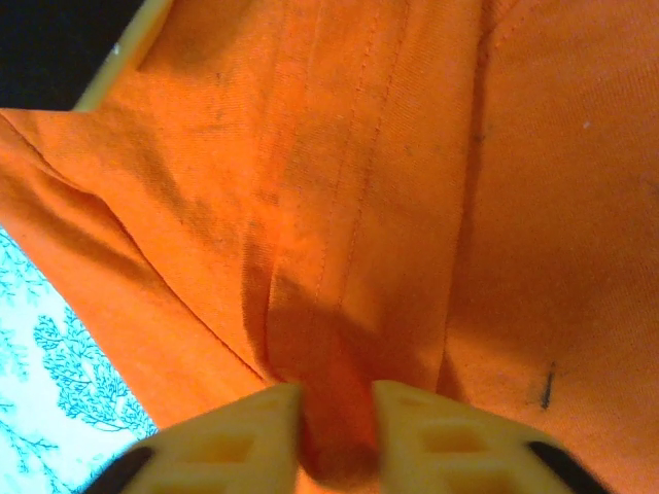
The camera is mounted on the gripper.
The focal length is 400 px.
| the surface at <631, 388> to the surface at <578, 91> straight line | 7.3 centimeters. |
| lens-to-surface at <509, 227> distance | 9.9 centimeters. |
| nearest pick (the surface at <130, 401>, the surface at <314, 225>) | The surface at <314, 225>. |
